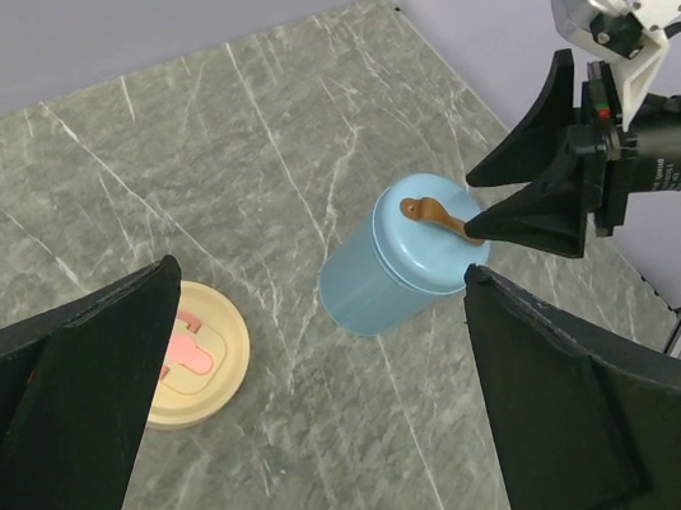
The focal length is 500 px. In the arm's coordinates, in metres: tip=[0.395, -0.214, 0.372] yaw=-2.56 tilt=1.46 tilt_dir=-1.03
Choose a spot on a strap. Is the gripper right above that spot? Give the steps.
Strap: pixel (430, 214)
Spot straight below the gripper: (186, 438)
Gap right in the image ~ 0.147 m
Gap up in the image ~ 0.157 m
Image right, in the arm's axes = (cos(yaw), sin(yaw)) = (cos(-2.56), sin(-2.56)) = (-0.836, -0.549)
Image up, in the arm's axes = (-sin(yaw), cos(yaw)) = (0.549, -0.836)
Move = gap right * image right + gap up * image up = 0.147 * (-0.836, -0.549) + 0.157 * (0.549, -0.836) = (-0.037, -0.212) m
New position = tip + move = (0.395, -0.214) + (-0.037, -0.212) = (0.358, -0.426) m
Distance to move = sqrt((-0.037)**2 + (-0.212)**2) = 0.215 m
Lined up (within 0.02 m)? 0.215 >= 0.02, so no
